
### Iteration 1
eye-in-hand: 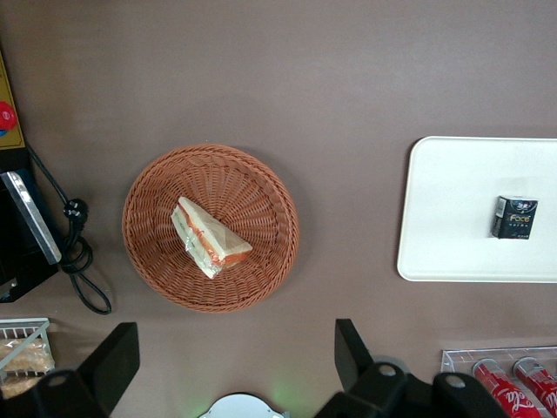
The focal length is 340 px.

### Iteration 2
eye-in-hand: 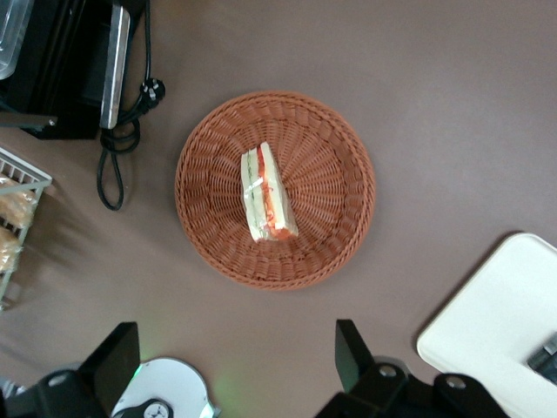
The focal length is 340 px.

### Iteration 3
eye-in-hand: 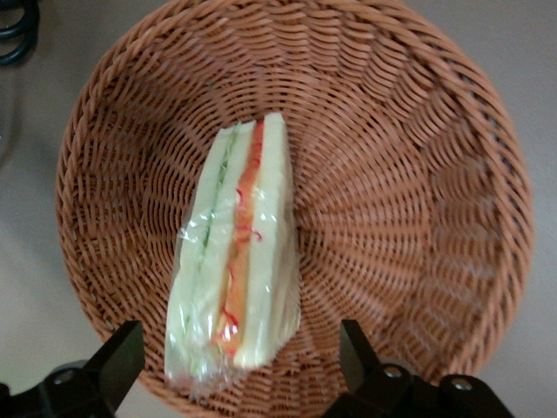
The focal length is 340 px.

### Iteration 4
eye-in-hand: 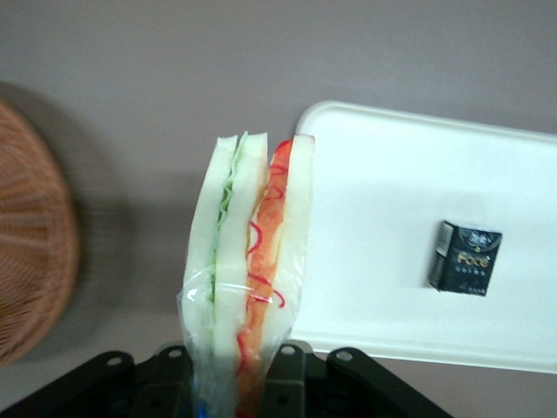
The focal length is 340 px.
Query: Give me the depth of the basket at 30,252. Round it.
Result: Approximately 34cm.
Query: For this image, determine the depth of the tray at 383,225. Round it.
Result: Approximately 37cm.
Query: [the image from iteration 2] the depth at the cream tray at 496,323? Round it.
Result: Approximately 55cm.
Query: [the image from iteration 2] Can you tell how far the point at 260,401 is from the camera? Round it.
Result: Approximately 64cm.
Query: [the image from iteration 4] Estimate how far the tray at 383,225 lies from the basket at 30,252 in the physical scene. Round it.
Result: Approximately 37cm.
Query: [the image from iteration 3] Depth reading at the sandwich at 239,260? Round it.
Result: Approximately 17cm.
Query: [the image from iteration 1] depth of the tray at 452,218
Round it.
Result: Approximately 61cm.
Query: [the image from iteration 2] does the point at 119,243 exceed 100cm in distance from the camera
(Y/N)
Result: N.
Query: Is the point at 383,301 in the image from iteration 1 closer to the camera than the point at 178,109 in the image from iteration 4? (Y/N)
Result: N.
